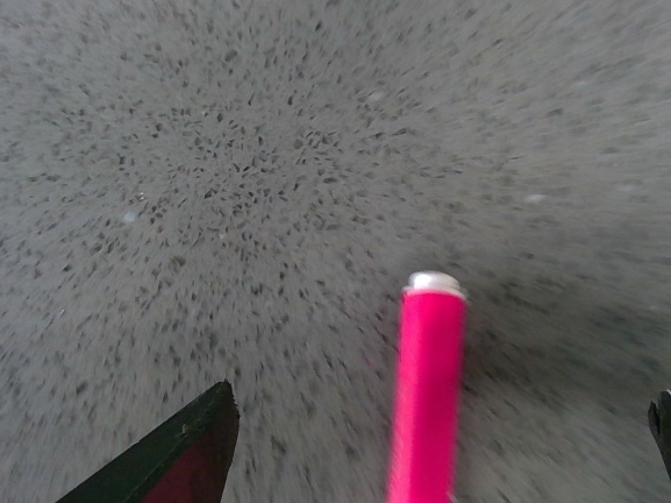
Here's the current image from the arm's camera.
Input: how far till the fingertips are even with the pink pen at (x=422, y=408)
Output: approximately 0.8 in
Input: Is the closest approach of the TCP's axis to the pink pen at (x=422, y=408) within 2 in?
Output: yep
